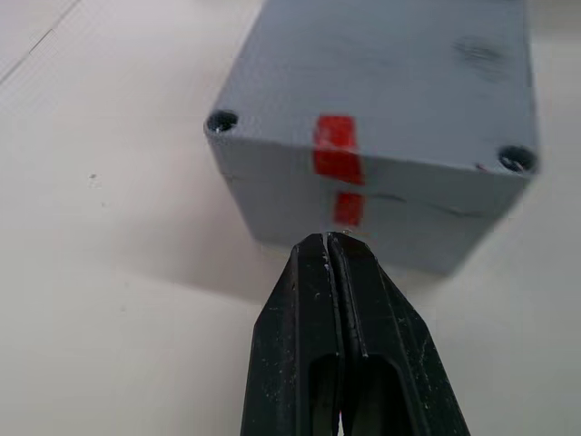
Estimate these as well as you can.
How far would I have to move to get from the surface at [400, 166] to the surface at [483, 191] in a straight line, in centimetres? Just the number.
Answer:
2.0
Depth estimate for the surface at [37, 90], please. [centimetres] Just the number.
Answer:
21.2
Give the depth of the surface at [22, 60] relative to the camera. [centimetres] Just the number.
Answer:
22.8
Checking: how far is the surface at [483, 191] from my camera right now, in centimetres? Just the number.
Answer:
8.2
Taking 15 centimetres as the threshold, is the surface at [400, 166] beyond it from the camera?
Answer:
no
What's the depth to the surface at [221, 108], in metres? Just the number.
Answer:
0.092
